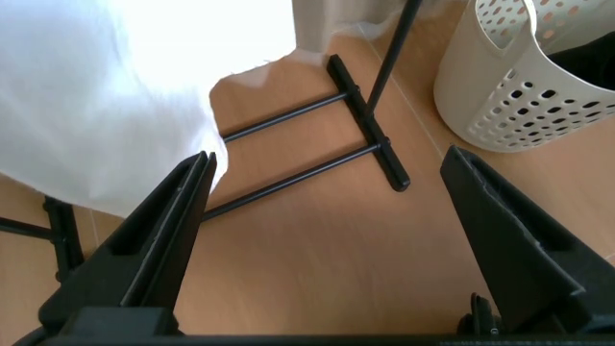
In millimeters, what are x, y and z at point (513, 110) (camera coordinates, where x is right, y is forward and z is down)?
(400, 600, -121)

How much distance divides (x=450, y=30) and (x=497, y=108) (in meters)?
0.434

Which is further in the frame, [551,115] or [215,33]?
[551,115]

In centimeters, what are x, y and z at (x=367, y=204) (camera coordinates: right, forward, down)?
(14.6, 74.5, 7.4)

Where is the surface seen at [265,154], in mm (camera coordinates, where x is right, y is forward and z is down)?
(-99, 786, -46)

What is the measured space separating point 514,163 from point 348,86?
0.463 metres

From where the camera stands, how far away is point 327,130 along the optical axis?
2.659 feet

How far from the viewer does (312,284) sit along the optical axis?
681 millimetres

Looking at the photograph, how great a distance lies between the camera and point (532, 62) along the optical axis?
49.3 cm

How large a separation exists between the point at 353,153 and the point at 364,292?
319mm

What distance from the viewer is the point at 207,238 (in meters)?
0.713

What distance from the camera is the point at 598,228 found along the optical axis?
0.734m

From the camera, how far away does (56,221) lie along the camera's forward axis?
0.673m

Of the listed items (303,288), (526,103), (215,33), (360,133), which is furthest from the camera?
(360,133)

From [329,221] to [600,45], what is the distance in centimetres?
59.9

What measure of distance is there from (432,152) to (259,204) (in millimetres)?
449

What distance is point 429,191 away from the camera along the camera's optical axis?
757 mm

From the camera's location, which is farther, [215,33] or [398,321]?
[398,321]

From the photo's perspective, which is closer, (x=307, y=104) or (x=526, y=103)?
(x=526, y=103)

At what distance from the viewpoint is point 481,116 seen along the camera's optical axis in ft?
2.213

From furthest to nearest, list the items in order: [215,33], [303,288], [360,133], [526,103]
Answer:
[360,133] > [303,288] > [526,103] > [215,33]

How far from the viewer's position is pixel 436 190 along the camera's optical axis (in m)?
0.757

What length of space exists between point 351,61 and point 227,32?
0.551 metres
